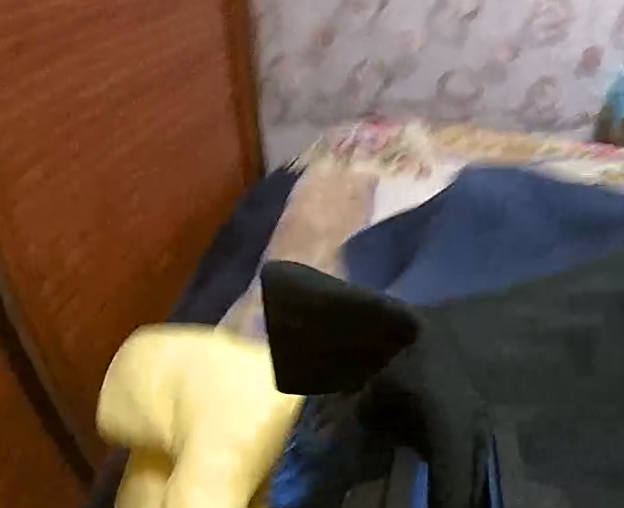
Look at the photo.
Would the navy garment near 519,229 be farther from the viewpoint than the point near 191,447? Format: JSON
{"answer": false}
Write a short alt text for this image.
Blurry heap of fabric beside wooden panel
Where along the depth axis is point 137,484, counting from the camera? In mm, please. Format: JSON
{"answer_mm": 373}
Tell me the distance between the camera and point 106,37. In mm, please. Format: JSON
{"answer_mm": 685}
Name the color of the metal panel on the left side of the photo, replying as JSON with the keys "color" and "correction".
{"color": "reddish brown", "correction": "The panel on the left looks like wood, not metal."}
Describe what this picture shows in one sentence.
A blurry indoor view shows a pile of yellow, black and navy fabric items on a surface with a floral-patterned covering, beside a brown wooden panel and a patterned wall.
